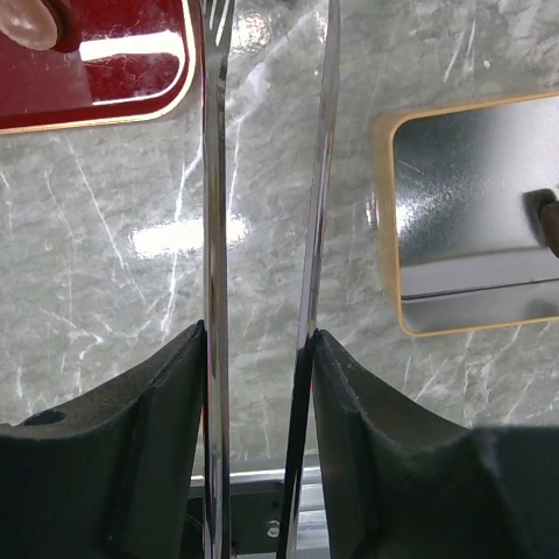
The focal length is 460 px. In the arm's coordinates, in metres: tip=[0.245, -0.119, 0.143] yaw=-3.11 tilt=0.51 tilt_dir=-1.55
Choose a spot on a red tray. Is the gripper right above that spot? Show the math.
Red tray: pixel (83, 87)
Going straight down, the gripper lands at: (269, 231)
Gap right in the picture ~ -0.101 m
Gap up in the picture ~ 0.079 m
Picture right, in the arm's axes = (cos(yaw), sin(yaw)) = (cos(-3.11), sin(-3.11)) = (-1.000, -0.032)
Picture up, in the arm's axes = (-sin(yaw), cos(yaw)) = (0.032, -1.000)
Move = gap right * picture right + gap up * picture up = -0.101 * (-1.000, -0.032) + 0.079 * (0.032, -1.000) = (0.104, -0.076) m
Target = tip + move = (0.245, -0.119) + (0.104, -0.076) = (0.349, -0.195) m
Length of the move = sqrt(0.104**2 + (-0.076)**2) = 0.129 m
Lined up (within 0.02 m)? 0.129 >= 0.02, so no
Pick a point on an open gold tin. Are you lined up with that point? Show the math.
Open gold tin: pixel (383, 233)
Going straight down, the gripper lands at: (269, 231)
Gap right in the picture ~ 0.064 m
Gap up in the picture ~ 0.005 m
Picture right, in the arm's axes = (cos(yaw), sin(yaw)) = (cos(-3.11), sin(-3.11)) = (-1.000, -0.032)
Picture up, in the arm's axes = (-sin(yaw), cos(yaw)) = (0.032, -1.000)
Move = gap right * picture right + gap up * picture up = 0.064 * (-1.000, -0.032) + 0.005 * (0.032, -1.000) = (-0.064, -0.007) m
Target = tip + move = (0.245, -0.119) + (-0.064, -0.007) = (0.181, -0.126) m
Length of the move = sqrt((-0.064)**2 + (-0.007)**2) = 0.064 m
Lined up (within 0.02 m)? 0.064 >= 0.02, so no
